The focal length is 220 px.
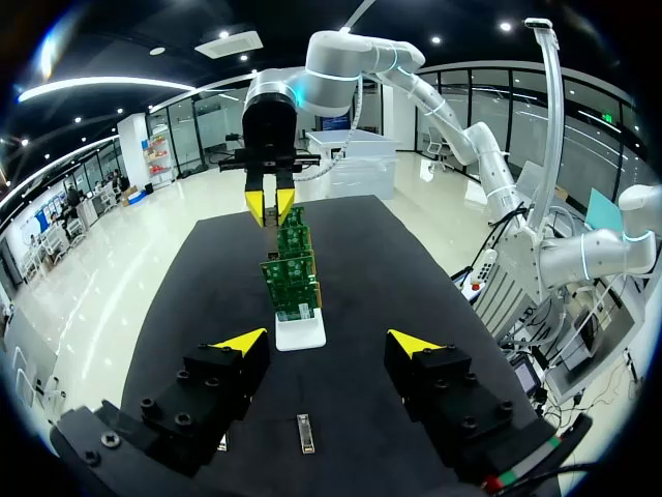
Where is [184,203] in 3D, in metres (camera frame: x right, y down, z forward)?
(-2.672, -0.871, 3.192)

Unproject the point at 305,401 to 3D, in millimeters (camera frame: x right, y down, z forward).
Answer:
(-37, 203, 245)

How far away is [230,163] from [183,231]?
275.7cm

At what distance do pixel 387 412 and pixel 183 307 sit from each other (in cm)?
43.6

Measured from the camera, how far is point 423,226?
7.334ft

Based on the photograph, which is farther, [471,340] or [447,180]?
[447,180]

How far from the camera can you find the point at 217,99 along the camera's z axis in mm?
3916

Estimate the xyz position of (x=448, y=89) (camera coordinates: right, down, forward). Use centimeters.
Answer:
(263.8, -371.3, 341.7)

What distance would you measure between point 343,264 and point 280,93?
366 mm

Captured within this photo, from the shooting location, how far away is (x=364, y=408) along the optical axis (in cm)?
23.4

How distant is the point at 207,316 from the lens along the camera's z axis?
1.199 ft

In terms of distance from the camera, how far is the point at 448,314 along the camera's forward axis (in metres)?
0.352

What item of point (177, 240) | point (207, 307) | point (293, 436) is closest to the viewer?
point (293, 436)

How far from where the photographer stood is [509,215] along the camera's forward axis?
500 mm

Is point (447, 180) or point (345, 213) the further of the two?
point (447, 180)

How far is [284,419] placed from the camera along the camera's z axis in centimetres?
22.0

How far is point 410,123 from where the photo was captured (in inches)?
186.36

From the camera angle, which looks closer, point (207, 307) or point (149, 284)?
point (207, 307)

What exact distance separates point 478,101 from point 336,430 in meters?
5.173

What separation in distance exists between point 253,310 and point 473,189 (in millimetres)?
4267

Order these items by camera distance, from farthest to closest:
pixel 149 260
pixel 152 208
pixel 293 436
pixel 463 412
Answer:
pixel 152 208, pixel 149 260, pixel 293 436, pixel 463 412

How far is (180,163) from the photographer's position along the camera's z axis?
14.387ft

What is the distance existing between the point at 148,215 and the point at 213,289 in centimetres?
417.0
